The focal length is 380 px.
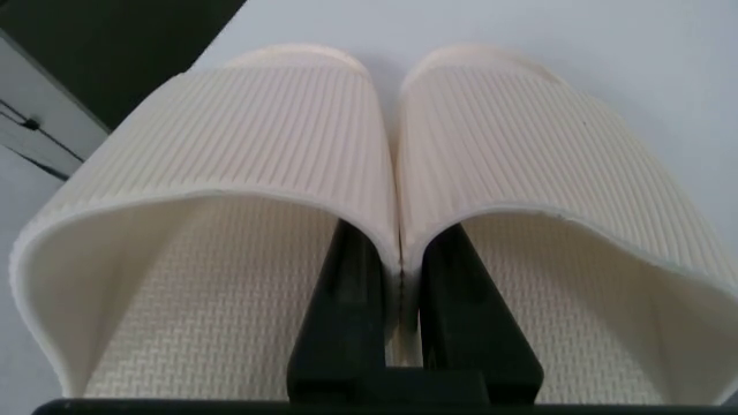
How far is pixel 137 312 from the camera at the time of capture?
14.8cm

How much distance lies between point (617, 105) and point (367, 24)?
0.690 ft

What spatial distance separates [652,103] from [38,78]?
537mm

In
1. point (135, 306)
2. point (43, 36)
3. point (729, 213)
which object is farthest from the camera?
point (43, 36)

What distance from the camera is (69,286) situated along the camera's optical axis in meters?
0.14

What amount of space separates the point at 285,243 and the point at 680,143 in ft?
0.90

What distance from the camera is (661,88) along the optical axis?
284 mm

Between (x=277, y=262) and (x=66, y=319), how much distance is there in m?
0.08

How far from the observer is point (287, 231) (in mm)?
169

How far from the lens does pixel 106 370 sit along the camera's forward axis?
139 mm

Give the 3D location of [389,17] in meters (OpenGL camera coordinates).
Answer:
(0.020, 0.168, -0.335)

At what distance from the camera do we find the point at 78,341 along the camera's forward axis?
14.2 centimetres

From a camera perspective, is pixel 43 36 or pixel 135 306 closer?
pixel 135 306

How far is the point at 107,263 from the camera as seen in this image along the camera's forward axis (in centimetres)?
14.8

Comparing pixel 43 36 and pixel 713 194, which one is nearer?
pixel 713 194

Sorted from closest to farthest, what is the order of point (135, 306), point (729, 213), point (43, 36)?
point (135, 306) → point (729, 213) → point (43, 36)

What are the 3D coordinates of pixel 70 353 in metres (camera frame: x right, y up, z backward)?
(-0.109, -0.054, -0.139)

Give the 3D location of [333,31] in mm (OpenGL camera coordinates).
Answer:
(-28, 152, -328)

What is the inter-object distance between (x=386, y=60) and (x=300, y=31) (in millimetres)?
86

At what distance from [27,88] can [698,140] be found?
594 mm

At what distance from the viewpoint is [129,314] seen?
0.15m

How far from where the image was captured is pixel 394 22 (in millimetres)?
332
